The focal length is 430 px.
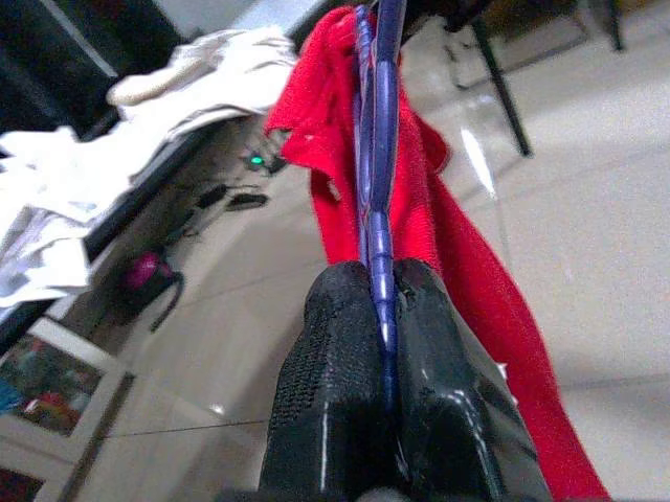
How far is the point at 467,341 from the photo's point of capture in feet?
0.217

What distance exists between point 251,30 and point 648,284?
0.831 m

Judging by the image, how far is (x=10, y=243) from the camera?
1.592ft

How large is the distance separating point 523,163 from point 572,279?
0.422 m

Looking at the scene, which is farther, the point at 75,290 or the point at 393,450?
the point at 75,290

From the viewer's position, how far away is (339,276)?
0.271 ft

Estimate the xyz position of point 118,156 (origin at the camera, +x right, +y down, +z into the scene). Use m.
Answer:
(-0.295, -0.128, 0.568)

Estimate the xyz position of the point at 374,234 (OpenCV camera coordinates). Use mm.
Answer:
(8, -3, 89)

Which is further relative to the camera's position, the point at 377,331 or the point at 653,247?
the point at 653,247

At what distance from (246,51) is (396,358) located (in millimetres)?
623

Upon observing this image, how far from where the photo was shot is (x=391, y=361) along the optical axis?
67 millimetres

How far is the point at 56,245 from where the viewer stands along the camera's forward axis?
47.9 centimetres

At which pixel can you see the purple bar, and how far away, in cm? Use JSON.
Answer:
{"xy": [377, 209], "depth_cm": 9.1}

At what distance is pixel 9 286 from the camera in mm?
483

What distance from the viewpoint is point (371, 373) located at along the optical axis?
0.204ft

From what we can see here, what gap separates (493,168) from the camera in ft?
4.027
